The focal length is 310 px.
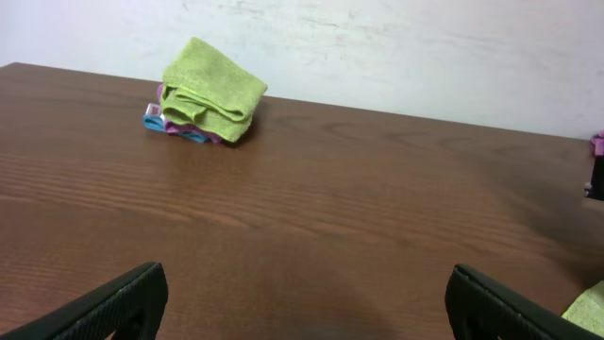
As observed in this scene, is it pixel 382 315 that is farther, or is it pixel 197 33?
pixel 197 33

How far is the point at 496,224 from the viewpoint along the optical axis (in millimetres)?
381

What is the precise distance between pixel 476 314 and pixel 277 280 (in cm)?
21.7

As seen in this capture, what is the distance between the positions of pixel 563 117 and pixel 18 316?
0.889 meters

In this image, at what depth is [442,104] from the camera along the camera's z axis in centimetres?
62.8

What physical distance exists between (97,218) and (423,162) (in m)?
0.433

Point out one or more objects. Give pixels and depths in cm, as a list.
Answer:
- cloth [589, 312]: 29.1 cm

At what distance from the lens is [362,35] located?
560mm

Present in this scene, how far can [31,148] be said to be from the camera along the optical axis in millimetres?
380

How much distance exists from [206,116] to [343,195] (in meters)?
0.207

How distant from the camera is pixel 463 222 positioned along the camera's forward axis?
0.376m

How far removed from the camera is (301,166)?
42.7 centimetres

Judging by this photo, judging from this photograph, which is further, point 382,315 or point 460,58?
point 460,58

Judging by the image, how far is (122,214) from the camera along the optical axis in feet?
1.032

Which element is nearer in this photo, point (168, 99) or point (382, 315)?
point (382, 315)

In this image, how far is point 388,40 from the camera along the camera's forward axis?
0.563m

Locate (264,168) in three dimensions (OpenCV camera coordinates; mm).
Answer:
(-53, -2, 411)

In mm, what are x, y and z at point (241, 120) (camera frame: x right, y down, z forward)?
(-84, -67, 410)
